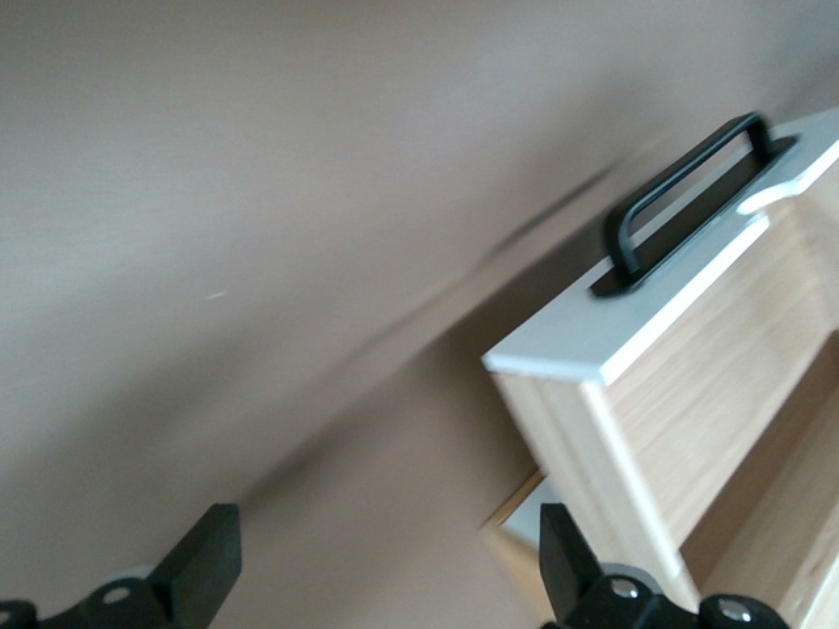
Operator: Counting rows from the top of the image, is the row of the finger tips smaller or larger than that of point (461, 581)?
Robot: smaller
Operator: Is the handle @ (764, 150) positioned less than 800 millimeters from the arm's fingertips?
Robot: yes
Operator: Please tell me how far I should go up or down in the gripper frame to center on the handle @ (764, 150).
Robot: up by 157 millimeters
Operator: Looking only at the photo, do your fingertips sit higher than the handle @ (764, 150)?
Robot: no
